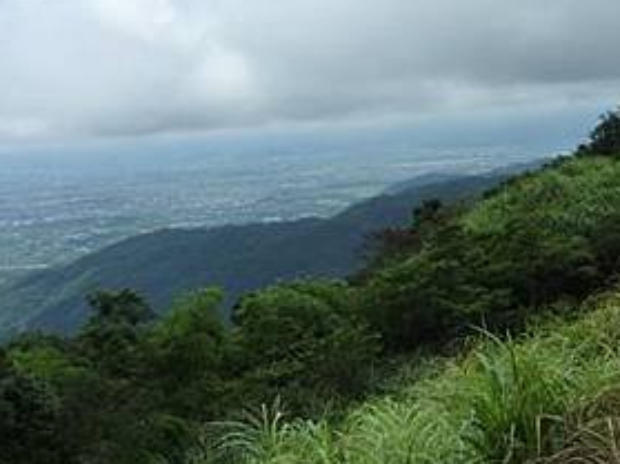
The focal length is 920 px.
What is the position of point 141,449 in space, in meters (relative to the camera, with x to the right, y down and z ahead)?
(-1.62, 2.09, 8.93)

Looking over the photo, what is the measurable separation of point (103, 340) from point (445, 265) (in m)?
7.94

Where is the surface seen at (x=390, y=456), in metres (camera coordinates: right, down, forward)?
(0.32, 0.88, 3.62)

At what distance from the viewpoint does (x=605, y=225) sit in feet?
36.5

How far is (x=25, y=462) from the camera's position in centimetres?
1180

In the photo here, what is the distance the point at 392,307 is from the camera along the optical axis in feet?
34.7

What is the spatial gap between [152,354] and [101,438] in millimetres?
1957

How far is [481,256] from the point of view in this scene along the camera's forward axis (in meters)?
10.8

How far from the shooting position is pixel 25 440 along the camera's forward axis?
1211 cm

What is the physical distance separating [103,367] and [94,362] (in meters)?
1.24

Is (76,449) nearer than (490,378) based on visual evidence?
No

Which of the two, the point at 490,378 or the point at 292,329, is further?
the point at 292,329

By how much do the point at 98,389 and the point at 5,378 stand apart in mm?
1609

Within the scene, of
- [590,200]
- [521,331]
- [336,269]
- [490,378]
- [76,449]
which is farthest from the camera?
[336,269]

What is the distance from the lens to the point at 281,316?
12085 mm

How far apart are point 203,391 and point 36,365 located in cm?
510

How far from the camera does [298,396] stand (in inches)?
349

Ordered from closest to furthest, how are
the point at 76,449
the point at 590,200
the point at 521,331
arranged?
the point at 521,331 < the point at 76,449 < the point at 590,200

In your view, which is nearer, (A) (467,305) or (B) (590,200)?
(A) (467,305)

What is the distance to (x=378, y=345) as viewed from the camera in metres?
10.1

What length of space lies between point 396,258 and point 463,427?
1246 centimetres

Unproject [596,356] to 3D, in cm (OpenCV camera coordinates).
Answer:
(158, 69, 503)

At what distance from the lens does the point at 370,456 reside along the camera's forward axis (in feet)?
12.2
